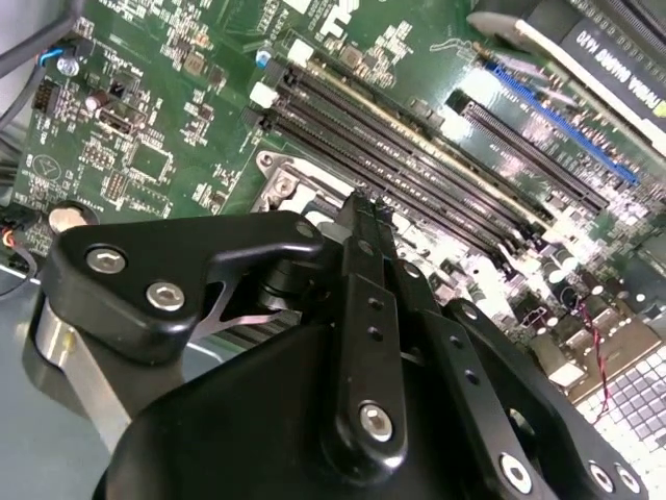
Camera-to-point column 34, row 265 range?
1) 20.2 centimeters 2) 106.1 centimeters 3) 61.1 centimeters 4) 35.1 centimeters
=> 1) 20.2 centimeters
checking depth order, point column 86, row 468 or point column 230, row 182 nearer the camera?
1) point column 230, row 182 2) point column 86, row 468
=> 1) point column 230, row 182
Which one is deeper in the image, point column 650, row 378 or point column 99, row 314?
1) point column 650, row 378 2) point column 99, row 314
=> 1) point column 650, row 378
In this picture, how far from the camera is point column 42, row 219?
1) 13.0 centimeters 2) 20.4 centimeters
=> 2) 20.4 centimeters
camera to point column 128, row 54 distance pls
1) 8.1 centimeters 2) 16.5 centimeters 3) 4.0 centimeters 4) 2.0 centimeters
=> 2) 16.5 centimeters
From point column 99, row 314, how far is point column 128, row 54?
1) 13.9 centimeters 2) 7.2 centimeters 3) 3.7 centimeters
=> 1) 13.9 centimeters
